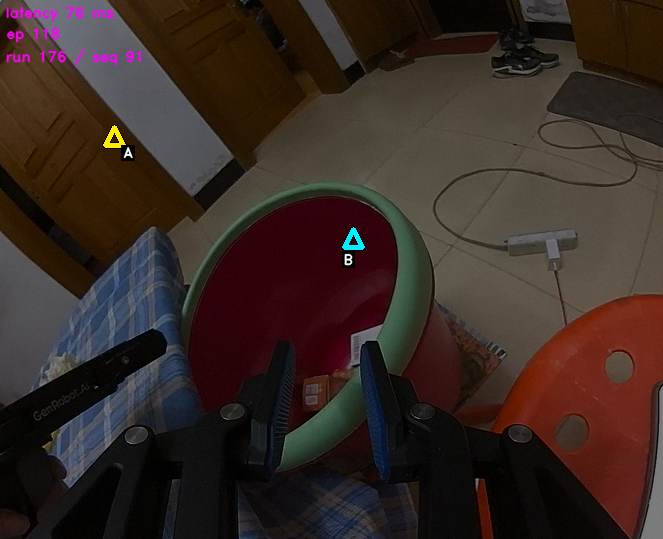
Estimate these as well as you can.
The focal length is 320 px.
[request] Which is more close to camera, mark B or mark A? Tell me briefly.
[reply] Mark B, by the look of it.
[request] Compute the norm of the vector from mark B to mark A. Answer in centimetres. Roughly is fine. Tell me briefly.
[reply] About 195 cm.
